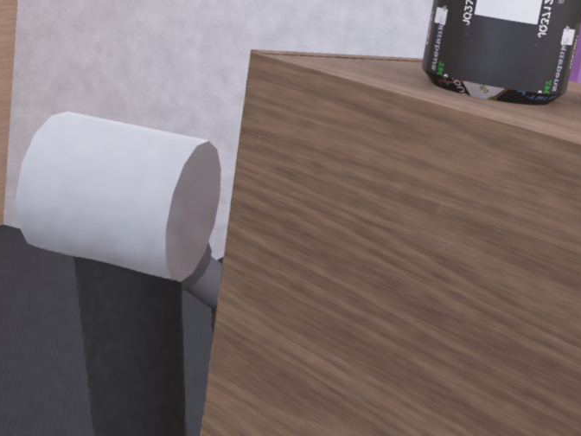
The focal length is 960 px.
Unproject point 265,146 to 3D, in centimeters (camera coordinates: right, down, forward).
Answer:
(-1.1, -3.1, 41.6)

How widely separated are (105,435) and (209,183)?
181 mm

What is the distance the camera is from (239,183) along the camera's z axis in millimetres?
431

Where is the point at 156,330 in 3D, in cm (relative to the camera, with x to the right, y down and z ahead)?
(-7.5, 6.4, 54.3)

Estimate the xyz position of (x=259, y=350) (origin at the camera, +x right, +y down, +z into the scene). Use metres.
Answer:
(-0.014, 0.060, 0.431)

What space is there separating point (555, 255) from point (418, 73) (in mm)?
145

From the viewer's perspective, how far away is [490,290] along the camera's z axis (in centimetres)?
33.6

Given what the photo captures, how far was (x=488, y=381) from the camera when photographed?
0.34 m

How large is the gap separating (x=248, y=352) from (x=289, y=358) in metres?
0.03

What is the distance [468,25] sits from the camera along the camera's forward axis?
373 millimetres

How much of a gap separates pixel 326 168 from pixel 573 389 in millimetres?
134

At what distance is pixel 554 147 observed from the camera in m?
0.31

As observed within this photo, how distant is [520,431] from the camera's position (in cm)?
33.1

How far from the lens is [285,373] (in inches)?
16.51

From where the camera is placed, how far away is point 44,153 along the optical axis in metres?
0.49

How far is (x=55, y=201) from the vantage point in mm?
487

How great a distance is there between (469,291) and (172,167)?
0.19 m

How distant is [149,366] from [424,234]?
9.84 inches
